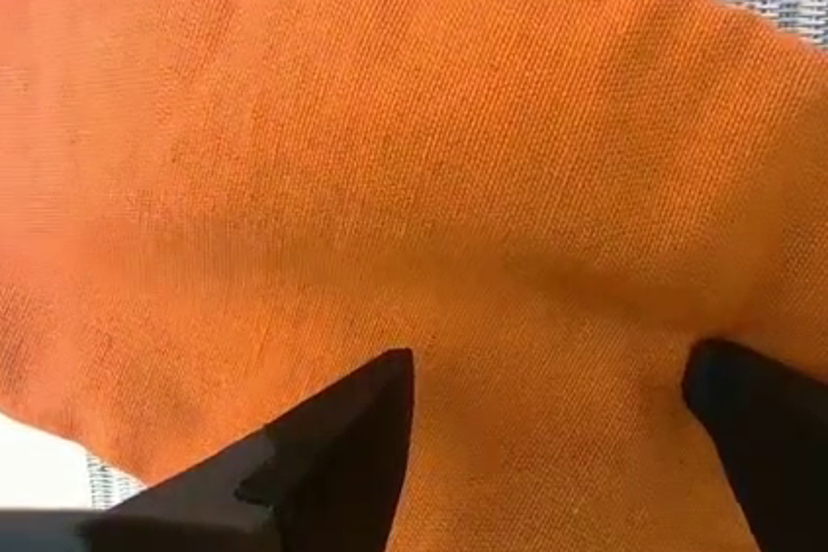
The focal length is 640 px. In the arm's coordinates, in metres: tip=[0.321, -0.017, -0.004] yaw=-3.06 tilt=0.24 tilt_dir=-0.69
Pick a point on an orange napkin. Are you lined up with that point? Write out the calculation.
Orange napkin: at (300, 136)
Spot straight below the gripper: (564, 372)
Offset right in the image ≈ -0.048 m
Offset up in the image ≈ 0.042 m
Image right, in the arm's axes = (cos(yaw), sin(yaw)) = (cos(-3.06), sin(-3.06)) = (-0.997, -0.082)
Image up, in the arm's axes = (-sin(yaw), cos(yaw)) = (0.082, -0.997)
Move = offset right × image right + offset up × image up = -0.048 × (-0.997, -0.082) + 0.042 × (0.082, -0.997) = (0.051, -0.038) m
New position = tip + move = (0.321, -0.017) + (0.051, -0.038) = (0.372, -0.055) m
Distance to move = √(0.051² + (-0.038)²) = 0.064 m
Lined up (within 0.02 m)? 0.064 ≥ 0.02, so no
